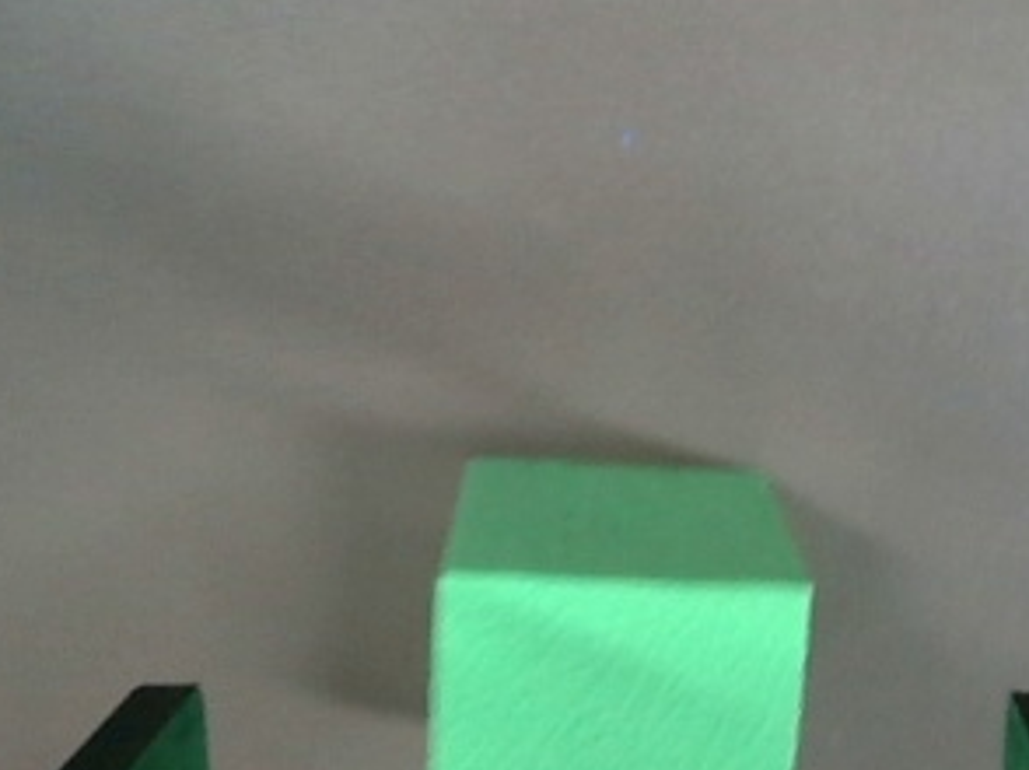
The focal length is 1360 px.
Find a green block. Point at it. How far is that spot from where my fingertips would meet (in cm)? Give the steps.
Where the fingertips would meet: pixel (604, 769), depth: about 16.4 cm
Green block: pixel (617, 687), depth: about 21.8 cm
Ahead = object depth - fingertip depth = 21.8 - 16.4 = 5.4 cm
Right of the fingertips: about -0.1 cm
Down from the fingertips: about 0.7 cm
Distance = sqrt(ahead^2 + right^2 + down^2) = sqrt(5.4^2 + (-0.1)^2 + 0.7^2) = 5.4 cm
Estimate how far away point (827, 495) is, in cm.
28.1
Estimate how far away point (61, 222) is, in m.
0.259
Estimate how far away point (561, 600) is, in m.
0.216
